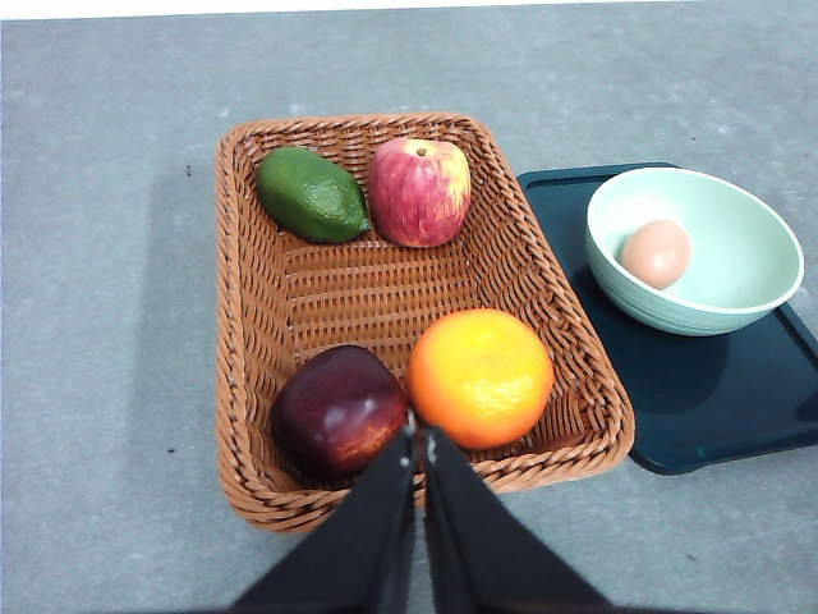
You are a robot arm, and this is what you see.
[request] Seen from the wrist camera, is moving the egg toward the brown woven wicker basket at (297,299) a move to the right or to the left?
[reply] left
[request] If the orange at (481,370) were pushed to the egg, would it move closer to the viewer or farther from the viewer?
[reply] farther
[request] Horizontal direction for moving the egg to the red apple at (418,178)? (left/right)
[reply] left
